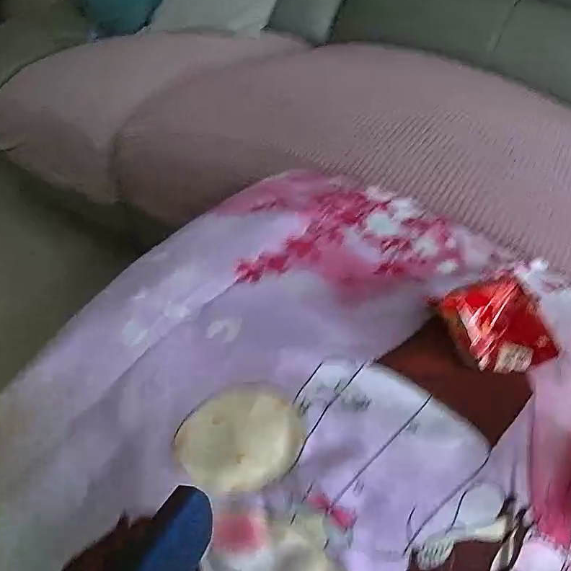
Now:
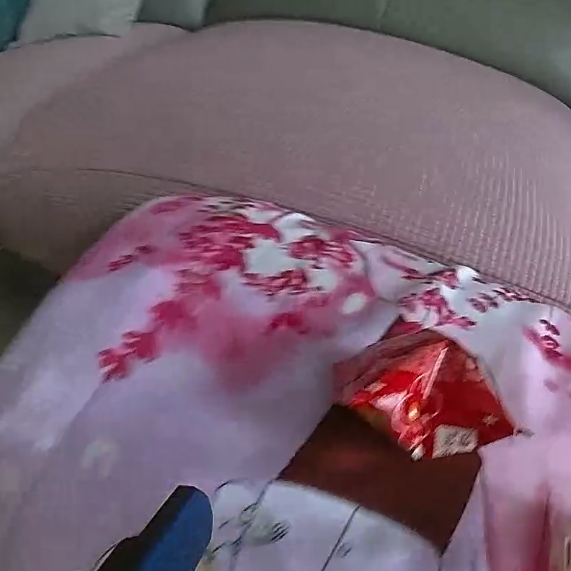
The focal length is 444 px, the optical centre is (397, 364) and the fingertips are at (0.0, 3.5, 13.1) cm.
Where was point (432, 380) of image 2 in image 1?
[503, 307]
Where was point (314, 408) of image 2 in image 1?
[407, 325]
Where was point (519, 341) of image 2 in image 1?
out of view
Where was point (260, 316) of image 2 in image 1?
[372, 261]
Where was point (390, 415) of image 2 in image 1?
[466, 324]
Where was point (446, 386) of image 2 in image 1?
[512, 314]
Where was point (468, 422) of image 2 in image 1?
[527, 342]
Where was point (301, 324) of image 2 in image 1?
[403, 272]
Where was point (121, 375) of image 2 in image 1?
[252, 280]
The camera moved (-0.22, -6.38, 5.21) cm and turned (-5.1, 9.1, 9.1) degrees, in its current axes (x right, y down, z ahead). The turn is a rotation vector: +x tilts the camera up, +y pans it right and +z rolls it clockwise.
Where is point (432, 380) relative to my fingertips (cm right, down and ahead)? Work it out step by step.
In image 1: (503, 307)
Lens distortion: small
Without the rotation = (503, 307) rotated by (5.1, -9.1, -9.1) degrees = (419, 258)
Parallax in y = 258 - 380 = -122 px
Pixels from centre = 258 - 364 = -106 px
Depth = (focal length * move down - pixels from centre * move ahead) / parallax = (444 * (-6.38) - (-106) * 5.21) / (-122) = (-2832.72 - (-552.26)) / (-122) = -2280.46 / (-122) = 18.7 cm
Right of the camera = (x - centre x) * depth / focal length = (432 - 397) * 18.7 / 444 = 1.5 cm
Down from the camera = (y - centre y) * depth / focal length = (380 - 364) * 18.7 / 444 = 0.7 cm
From the fingertips = (right, down, depth) - fingertips = (1.5, 0.7, 18.7) - (0.0, 3.5, 13.1) = (1.5, -2.8, 5.6) cm
If I closed now, would that point be between the fingertips? no
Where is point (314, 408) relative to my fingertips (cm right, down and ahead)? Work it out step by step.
In image 1: (407, 325)
Lens distortion: small
Without the rotation = (407, 325) rotated by (5.1, -9.1, -9.1) degrees = (326, 289)
Parallax in y = 289 - 408 = -119 px
Pixels from centre = 289 - 364 = -75 px
Depth = (focal length * move down - pixels from centre * move ahead) / parallax = (444 * (-6.38) - (-75) * 5.21) / (-119) = (-2832.72 - (-390.75)) / (-119) = -2441.97 / (-119) = 20.5 cm
Right of the camera = (x - centre x) * depth / focal length = (314 - 397) * 20.5 / 444 = -3.8 cm
Down from the camera = (y - centre y) * depth / focal length = (408 - 364) * 20.5 / 444 = 2.0 cm
From the fingertips = (right, down, depth) - fingertips = (-3.8, 2.0, 20.5) - (0.0, 3.5, 13.1) = (-3.8, -1.5, 7.4) cm
If I closed now, would that point be between the fingertips? no
